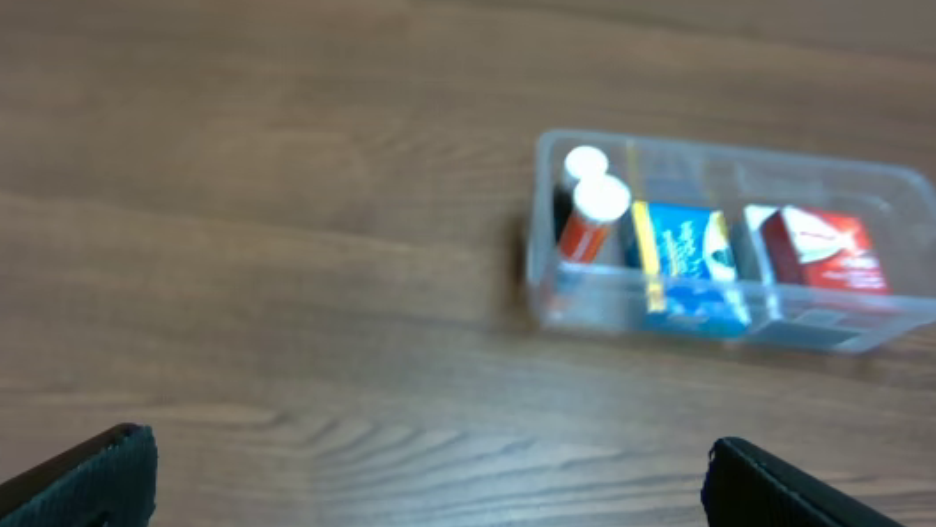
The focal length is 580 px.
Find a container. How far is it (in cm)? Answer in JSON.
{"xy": [676, 172], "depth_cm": 47.6}
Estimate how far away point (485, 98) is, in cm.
61.6
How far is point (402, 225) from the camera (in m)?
0.516
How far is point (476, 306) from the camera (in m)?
0.476
